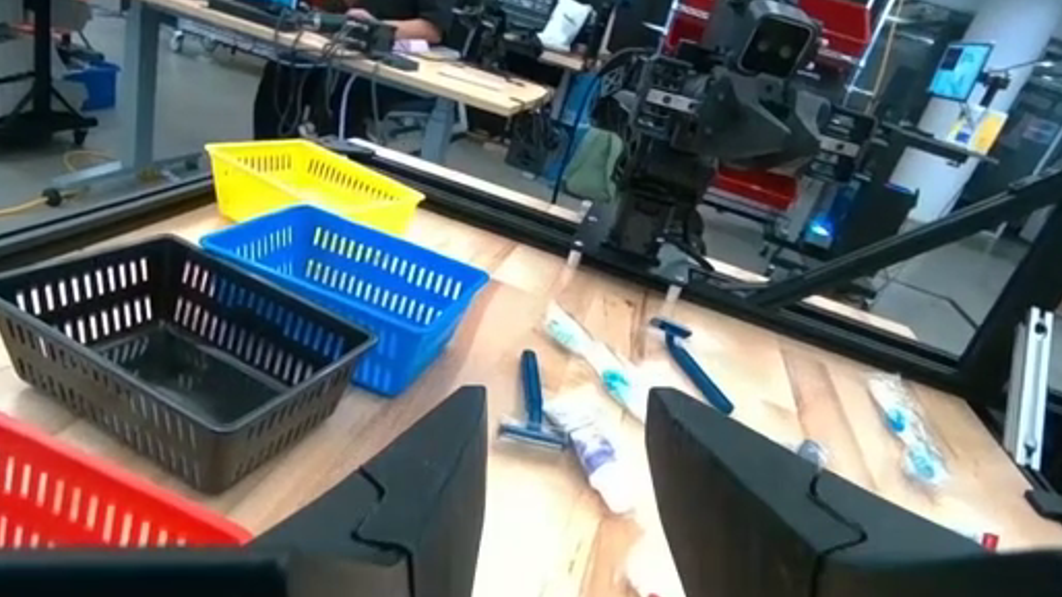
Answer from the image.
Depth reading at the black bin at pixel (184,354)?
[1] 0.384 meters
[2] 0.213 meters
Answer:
1
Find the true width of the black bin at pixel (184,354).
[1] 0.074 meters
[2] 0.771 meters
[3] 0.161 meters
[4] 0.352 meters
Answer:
3
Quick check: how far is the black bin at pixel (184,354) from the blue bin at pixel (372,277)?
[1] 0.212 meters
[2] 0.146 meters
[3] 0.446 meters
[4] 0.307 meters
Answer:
2
